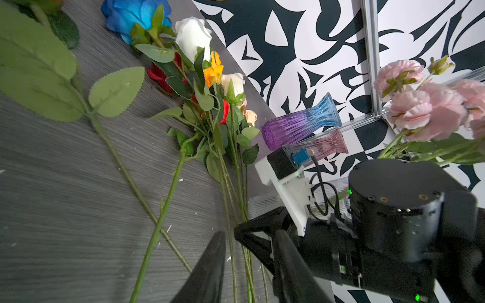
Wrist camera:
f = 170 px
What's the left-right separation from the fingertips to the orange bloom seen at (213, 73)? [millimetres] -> Something like 61 millimeters left.
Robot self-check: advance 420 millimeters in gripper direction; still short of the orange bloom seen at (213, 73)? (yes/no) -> no
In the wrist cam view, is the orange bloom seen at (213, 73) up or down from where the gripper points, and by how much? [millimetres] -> You need 59 millimeters up.
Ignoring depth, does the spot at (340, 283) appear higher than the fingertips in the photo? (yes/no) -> No.
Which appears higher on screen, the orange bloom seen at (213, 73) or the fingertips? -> The orange bloom seen at (213, 73) is higher in the picture.
